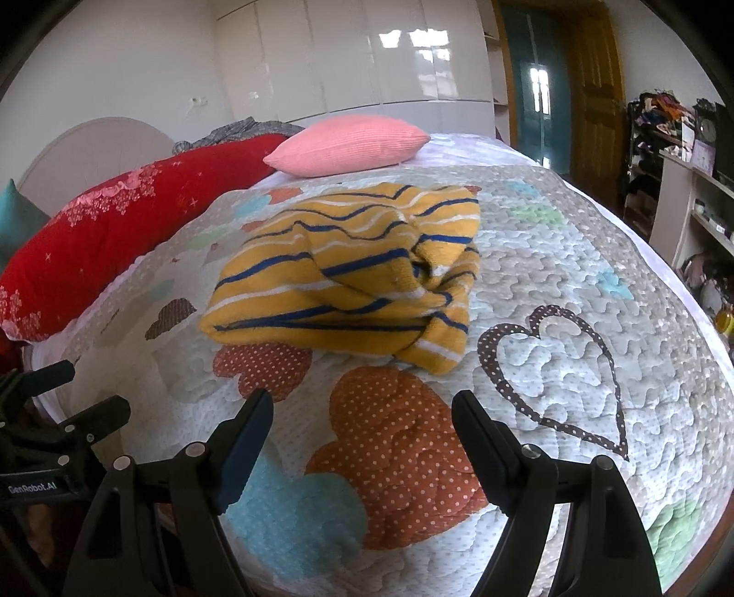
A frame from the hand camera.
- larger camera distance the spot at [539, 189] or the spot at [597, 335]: the spot at [539, 189]
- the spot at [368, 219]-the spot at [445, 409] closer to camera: the spot at [445, 409]
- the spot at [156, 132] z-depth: 1.126 m
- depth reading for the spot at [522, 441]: 0.121 m
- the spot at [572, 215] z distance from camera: 0.305 m
